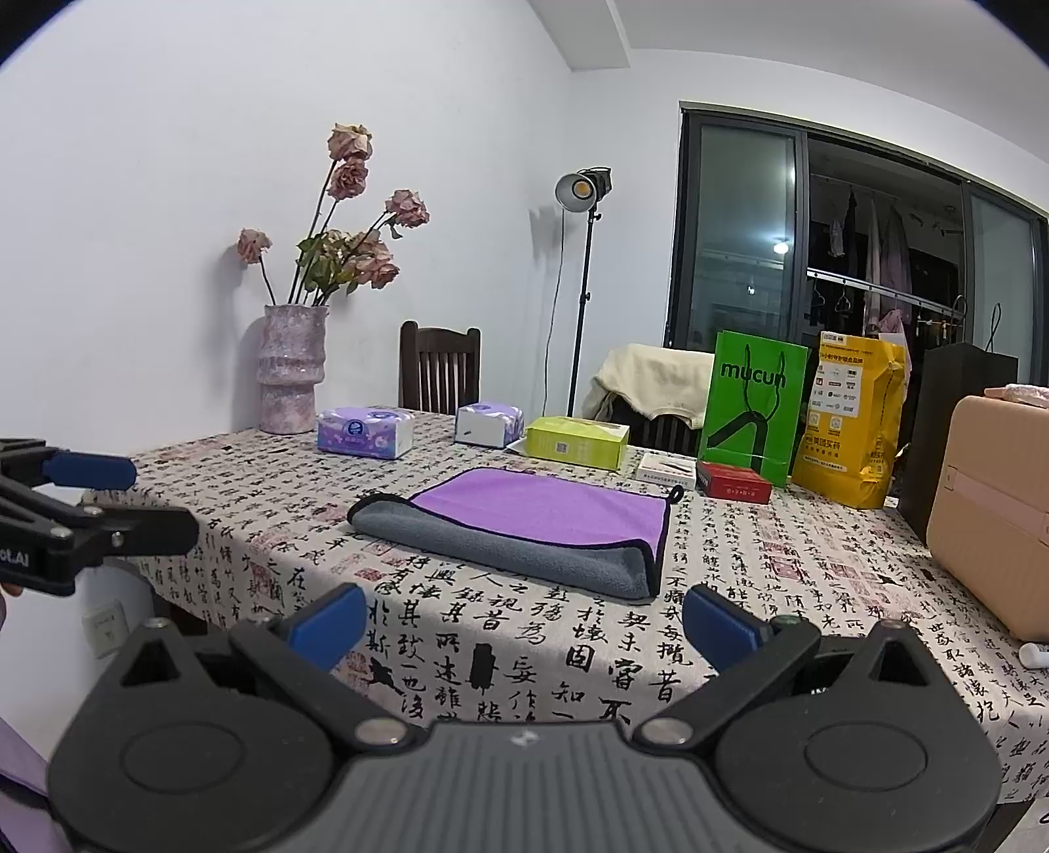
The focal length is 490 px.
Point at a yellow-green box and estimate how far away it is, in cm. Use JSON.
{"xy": [562, 439], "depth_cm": 83.0}
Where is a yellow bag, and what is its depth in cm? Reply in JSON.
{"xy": [846, 451], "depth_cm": 75.0}
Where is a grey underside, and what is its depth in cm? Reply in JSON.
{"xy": [598, 569], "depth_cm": 40.1}
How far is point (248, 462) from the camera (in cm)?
63.7
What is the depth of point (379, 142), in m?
0.992
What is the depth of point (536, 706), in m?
0.325
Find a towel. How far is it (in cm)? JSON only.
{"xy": [661, 380], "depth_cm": 169.4}
